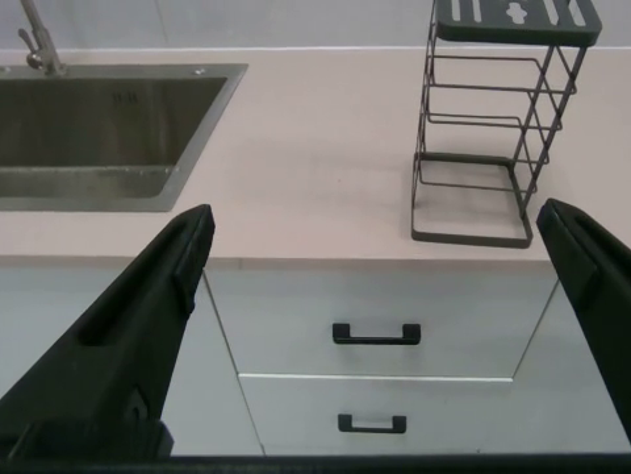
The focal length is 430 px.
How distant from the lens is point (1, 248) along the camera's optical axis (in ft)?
1.515

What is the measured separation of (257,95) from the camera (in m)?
0.711

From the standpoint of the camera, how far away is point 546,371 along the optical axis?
54.4 cm

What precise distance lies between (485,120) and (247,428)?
599 mm

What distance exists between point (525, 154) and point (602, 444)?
1.686 ft

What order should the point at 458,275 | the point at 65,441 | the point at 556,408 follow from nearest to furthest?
the point at 65,441 → the point at 458,275 → the point at 556,408

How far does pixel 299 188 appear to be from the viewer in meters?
0.506

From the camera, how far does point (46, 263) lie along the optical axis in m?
0.454

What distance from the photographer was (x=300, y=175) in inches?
20.67

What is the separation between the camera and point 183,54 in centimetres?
88.2

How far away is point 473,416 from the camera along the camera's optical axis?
0.631 m

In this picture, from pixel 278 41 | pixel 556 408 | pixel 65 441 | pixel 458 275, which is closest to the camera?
pixel 65 441

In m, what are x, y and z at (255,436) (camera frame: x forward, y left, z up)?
(0.716, 0.096, -0.328)

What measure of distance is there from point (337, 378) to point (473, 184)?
306 millimetres

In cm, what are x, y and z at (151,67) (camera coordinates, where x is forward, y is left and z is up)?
(82.6, 29.8, 31.1)

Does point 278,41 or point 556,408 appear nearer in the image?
point 556,408

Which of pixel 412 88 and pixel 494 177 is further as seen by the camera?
pixel 412 88

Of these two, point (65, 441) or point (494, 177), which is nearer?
point (65, 441)

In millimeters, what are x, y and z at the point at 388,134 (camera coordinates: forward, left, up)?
(590, -101, 140)

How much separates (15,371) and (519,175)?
2.384 feet

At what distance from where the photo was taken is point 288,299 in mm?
478

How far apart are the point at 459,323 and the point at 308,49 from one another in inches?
25.04

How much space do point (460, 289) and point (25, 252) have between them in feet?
1.459
